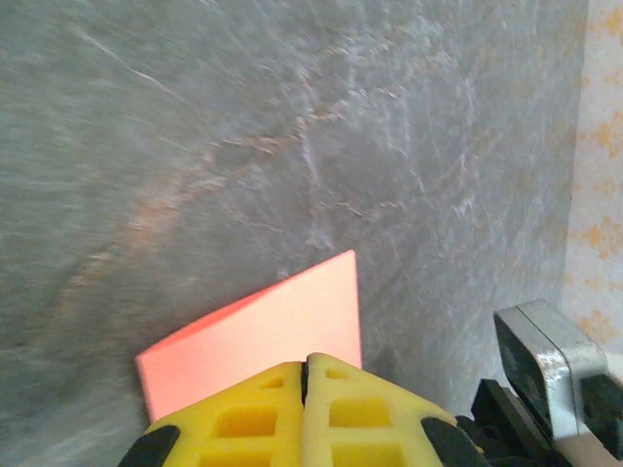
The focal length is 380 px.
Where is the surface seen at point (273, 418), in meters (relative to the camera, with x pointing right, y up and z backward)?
(-0.006, -0.033, -0.069)

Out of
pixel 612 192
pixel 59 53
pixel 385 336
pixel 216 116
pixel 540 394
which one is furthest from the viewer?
pixel 612 192

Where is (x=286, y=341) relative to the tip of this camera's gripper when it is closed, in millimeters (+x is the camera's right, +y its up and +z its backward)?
(-9, -4, -46)

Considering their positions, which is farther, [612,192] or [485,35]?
[612,192]

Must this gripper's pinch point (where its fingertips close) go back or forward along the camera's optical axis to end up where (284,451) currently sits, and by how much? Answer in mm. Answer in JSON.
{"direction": "back", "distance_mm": 37}

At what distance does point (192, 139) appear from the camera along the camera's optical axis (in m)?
0.10

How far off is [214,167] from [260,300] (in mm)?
46

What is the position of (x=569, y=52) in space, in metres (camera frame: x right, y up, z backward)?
(0.284, 0.197, -0.410)

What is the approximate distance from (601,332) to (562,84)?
379mm

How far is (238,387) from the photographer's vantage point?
75 mm

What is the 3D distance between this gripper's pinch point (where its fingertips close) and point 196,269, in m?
0.04

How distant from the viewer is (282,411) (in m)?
0.07

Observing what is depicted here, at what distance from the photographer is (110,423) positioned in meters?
0.10

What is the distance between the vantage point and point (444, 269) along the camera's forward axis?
23.1 centimetres

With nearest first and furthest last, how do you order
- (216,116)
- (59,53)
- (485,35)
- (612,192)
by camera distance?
(59,53), (216,116), (485,35), (612,192)

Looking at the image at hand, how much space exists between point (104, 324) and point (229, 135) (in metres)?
0.06

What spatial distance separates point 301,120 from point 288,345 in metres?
0.08

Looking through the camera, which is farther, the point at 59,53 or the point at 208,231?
the point at 208,231

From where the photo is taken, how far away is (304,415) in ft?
0.21

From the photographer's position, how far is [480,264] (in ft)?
0.91

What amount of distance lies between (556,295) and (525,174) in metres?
0.25

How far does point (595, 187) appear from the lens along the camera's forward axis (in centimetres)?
52.4

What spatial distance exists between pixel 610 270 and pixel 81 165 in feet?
2.17

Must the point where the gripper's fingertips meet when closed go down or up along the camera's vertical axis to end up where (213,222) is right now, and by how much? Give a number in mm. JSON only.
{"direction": "up", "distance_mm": 38}

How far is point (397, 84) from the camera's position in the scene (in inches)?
6.84

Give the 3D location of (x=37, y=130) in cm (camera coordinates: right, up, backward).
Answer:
(-5.6, 2.2, -7.9)
